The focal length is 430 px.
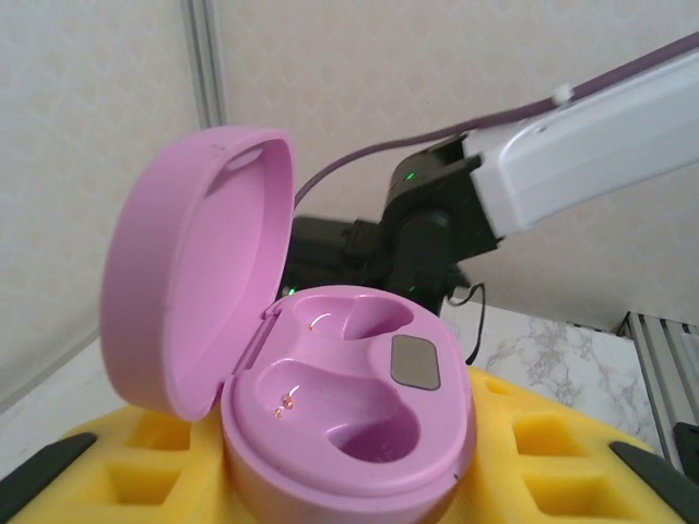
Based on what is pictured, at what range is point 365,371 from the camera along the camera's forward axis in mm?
68

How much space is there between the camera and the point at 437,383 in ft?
0.22

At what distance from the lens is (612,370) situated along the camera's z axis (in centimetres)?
56.1

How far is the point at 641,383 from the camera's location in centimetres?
54.3

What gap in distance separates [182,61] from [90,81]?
6.98 inches

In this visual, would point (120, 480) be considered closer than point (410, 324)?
Yes

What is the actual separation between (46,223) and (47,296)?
0.310 ft

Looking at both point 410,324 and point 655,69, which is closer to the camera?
point 410,324

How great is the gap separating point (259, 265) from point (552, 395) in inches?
21.06

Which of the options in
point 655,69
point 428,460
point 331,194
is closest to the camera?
point 428,460

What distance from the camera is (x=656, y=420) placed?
19.73 inches

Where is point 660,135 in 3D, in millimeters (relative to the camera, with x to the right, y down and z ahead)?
(161, -65, 217)

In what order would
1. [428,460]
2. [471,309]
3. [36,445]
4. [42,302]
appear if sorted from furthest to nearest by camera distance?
[471,309]
[42,302]
[36,445]
[428,460]

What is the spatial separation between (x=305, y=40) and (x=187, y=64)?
19.6 centimetres

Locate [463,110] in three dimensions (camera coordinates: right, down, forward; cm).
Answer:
(16.5, -21.4, 60.3)

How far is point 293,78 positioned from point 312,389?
0.68 m

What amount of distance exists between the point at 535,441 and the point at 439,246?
7.38 inches

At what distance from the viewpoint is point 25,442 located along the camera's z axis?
1.471 feet

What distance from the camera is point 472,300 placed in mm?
687

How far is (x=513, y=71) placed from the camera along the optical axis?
0.56 meters

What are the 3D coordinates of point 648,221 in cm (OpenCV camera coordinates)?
(42.1, -5.6, 58.9)

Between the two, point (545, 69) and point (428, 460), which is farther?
point (545, 69)

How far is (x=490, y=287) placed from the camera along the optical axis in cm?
73.0
